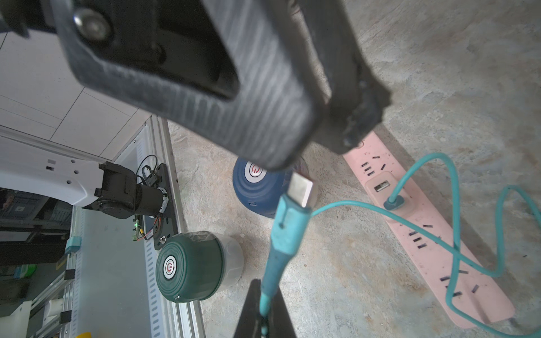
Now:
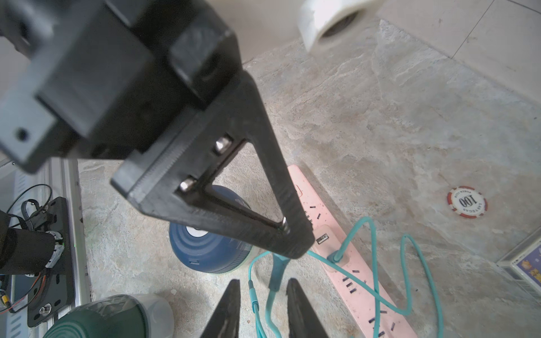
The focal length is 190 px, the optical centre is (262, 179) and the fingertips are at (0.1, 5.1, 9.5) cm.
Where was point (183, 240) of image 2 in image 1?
[244, 186]
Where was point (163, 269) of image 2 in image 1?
[233, 217]
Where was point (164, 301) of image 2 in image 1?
[235, 241]
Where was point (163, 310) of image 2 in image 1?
[235, 248]
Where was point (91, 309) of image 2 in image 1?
[186, 236]
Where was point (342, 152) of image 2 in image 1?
[424, 89]
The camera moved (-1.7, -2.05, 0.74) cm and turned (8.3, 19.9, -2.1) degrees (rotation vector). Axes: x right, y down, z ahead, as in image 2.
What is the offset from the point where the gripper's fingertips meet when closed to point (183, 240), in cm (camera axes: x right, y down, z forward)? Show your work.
Match in image 1: (244, 186)
Lens distortion: small, but non-square pixels can throw off triangulation
Depth by eye ~ 18.3 cm
Right of the camera ~ -7.6 cm
Down from the camera ~ 5.5 cm
Offset = (right, down, depth) - fingertips = (-7.6, 5.5, 18.3) - (0.1, 5.1, 9.5) = (-7.7, 0.4, 8.8) cm
Between the fingers? no
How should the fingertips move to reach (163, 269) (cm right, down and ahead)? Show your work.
Match in image 1: (233, 217)
Lens distortion: small, but non-square pixels can throw off triangulation
Depth by eye ~ 29.5 cm
Right of the camera ~ -15.4 cm
Down from the camera ~ 13.0 cm
Offset = (right, down, depth) - fingertips = (-15.4, 13.0, 29.5) - (0.1, 5.1, 9.5) = (-15.5, 7.9, 20.0) cm
Between the fingers? no
